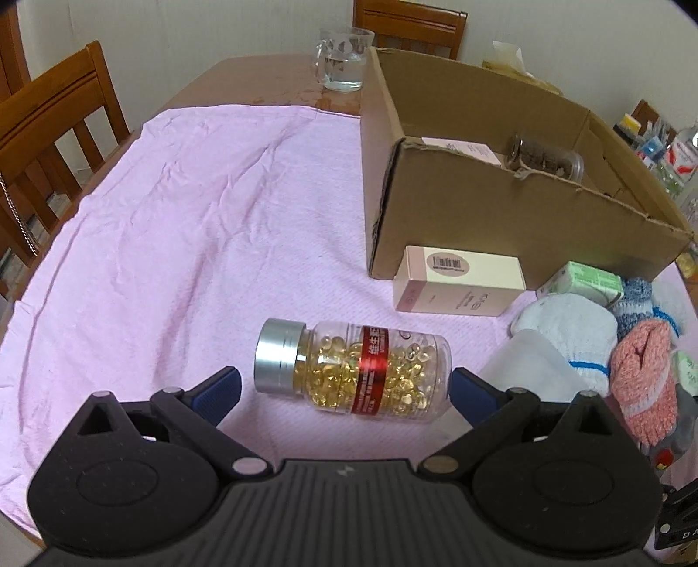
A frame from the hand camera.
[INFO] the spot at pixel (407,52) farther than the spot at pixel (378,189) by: 0.081 meters.
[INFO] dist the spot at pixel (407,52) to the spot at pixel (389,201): 0.214 meters.
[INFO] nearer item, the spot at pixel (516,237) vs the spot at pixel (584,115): The spot at pixel (516,237).
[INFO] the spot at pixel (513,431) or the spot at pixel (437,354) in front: The spot at pixel (513,431).
